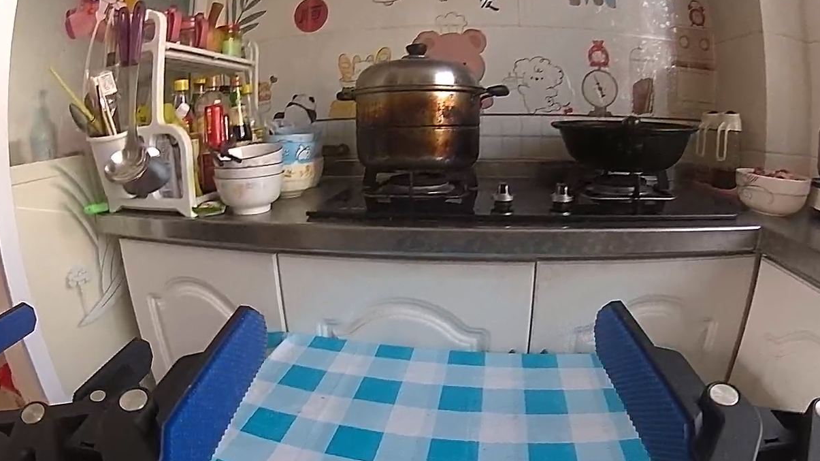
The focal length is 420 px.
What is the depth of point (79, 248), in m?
0.65
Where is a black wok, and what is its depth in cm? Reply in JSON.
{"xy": [614, 146], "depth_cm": 71.7}
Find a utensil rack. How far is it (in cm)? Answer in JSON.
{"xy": [165, 54], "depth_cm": 63.7}
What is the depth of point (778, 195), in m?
0.56
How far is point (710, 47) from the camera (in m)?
0.97
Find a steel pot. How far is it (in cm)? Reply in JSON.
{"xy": [418, 105], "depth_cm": 73.3}
